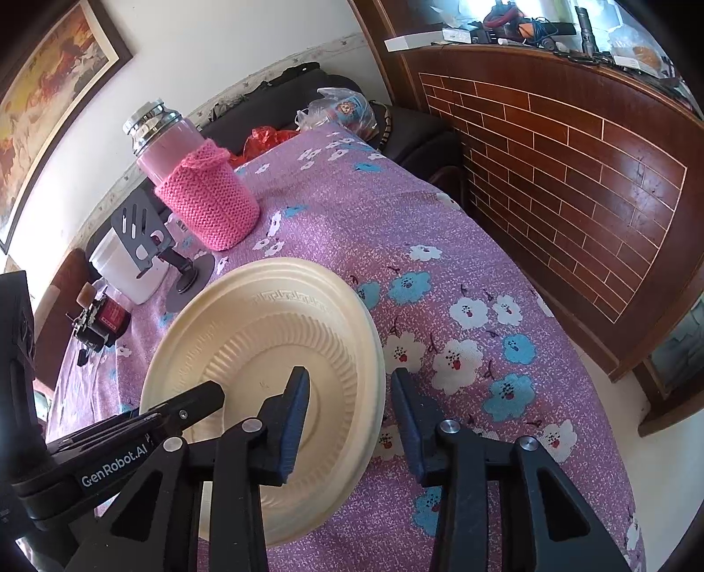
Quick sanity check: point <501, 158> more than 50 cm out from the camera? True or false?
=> True
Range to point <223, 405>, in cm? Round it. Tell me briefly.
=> Roughly 14 cm from the viewpoint.
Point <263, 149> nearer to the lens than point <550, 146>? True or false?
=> False
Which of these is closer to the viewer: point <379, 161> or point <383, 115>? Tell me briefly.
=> The nearer one is point <379, 161>.
